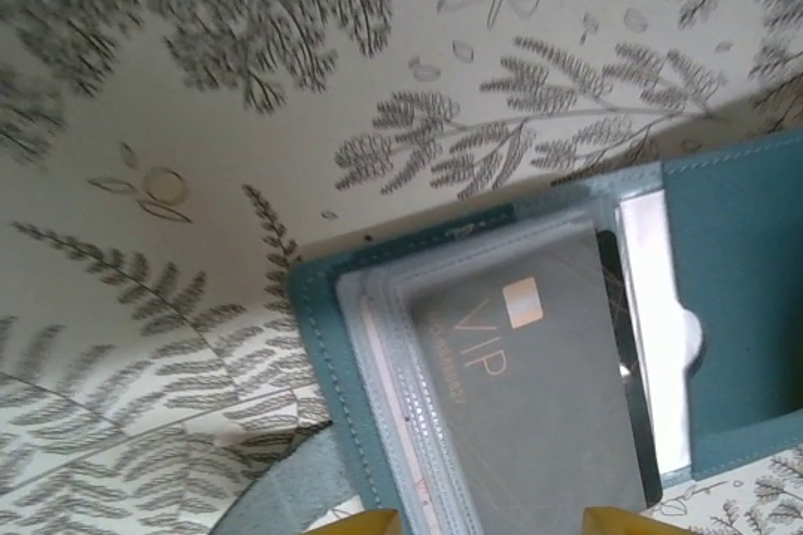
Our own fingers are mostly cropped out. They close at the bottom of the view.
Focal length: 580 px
(1) Exercise: find the lateral displacement from the fingertips to the dark card marked VIP at 520,394. Measure in m. Number only. Use signs: + is left.
Solution: -0.008
(2) How far in front of the end effector tip, along its axis, is the dark card marked VIP at 520,394 in m? Number only.
Solution: 0.059
